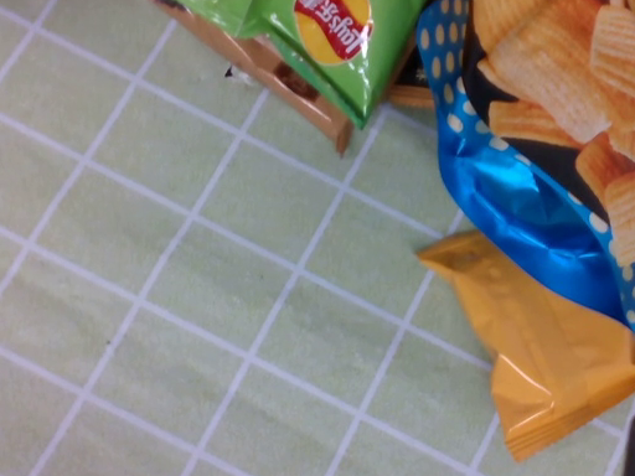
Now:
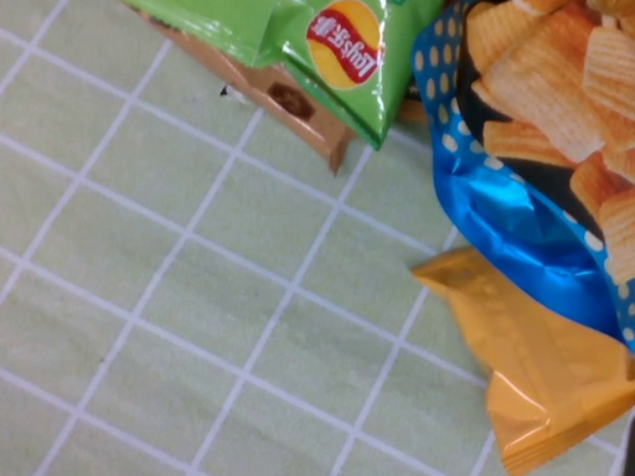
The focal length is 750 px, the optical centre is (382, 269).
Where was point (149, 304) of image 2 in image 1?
[154, 286]
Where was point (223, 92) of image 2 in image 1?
[228, 73]
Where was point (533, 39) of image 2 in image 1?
[540, 17]
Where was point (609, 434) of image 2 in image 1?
[613, 417]
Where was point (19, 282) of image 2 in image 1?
[25, 264]
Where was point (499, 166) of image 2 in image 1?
[504, 147]
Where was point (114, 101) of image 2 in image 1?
[119, 82]
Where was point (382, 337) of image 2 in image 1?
[387, 320]
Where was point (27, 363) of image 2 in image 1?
[34, 345]
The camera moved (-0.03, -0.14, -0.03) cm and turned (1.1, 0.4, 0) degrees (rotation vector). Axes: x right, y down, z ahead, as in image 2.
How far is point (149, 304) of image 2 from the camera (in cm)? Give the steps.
In image 1: (154, 286)
Lens distortion: small
With the camera's turn undone = (154, 286) rotated by (-1.1, -0.4, 0) degrees = (148, 300)
Shift in y = 300 - 304 = -4 px, too small to triangulate
Estimated depth ≈ 29.8 cm
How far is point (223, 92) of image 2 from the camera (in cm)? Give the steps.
In image 1: (228, 73)
Lens distortion: small
With the camera's turn undone = (228, 73) rotated by (-1.1, -0.4, 0) degrees = (223, 88)
Shift in y = 88 - 92 = -4 px, too small to triangulate
Estimated depth ≈ 32.2 cm
